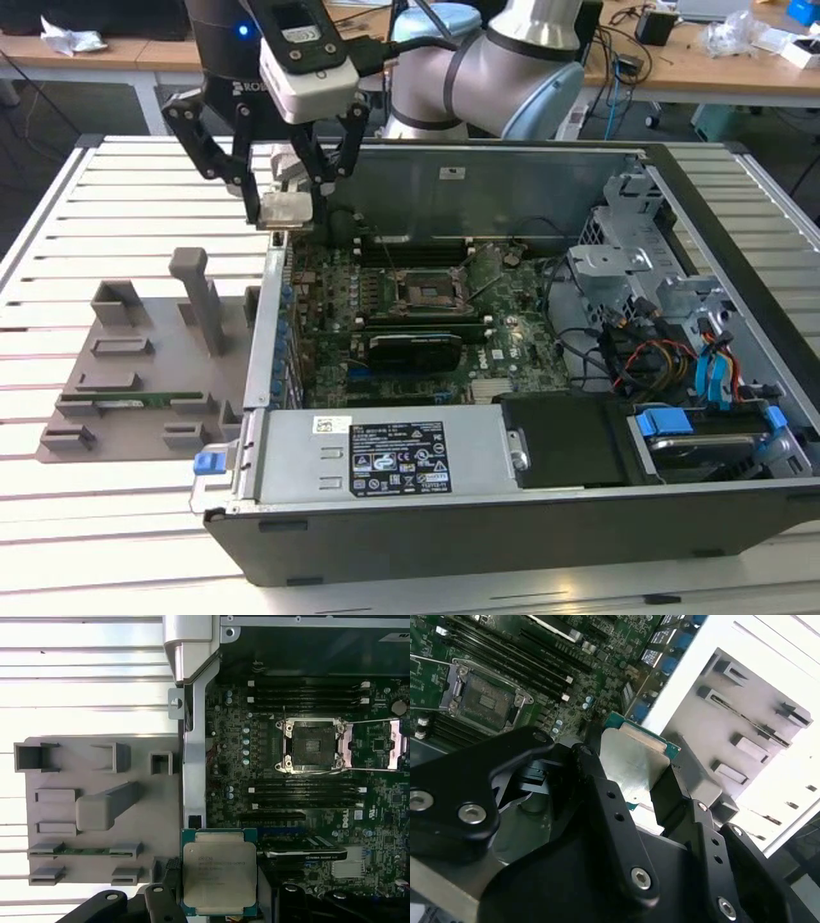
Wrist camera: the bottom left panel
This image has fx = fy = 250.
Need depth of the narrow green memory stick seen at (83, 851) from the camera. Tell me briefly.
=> The narrow green memory stick seen at (83, 851) appears at a camera distance of 35.0 centimeters.
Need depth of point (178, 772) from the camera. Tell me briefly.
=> Point (178, 772) appears at a camera distance of 34.8 centimeters.
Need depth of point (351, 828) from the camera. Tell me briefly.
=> Point (351, 828) appears at a camera distance of 35.3 centimeters.
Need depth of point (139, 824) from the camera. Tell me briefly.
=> Point (139, 824) appears at a camera distance of 35.7 centimeters.
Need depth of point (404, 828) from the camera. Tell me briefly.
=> Point (404, 828) appears at a camera distance of 35.4 centimeters.
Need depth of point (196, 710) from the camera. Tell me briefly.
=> Point (196, 710) appears at a camera distance of 20.3 centimeters.
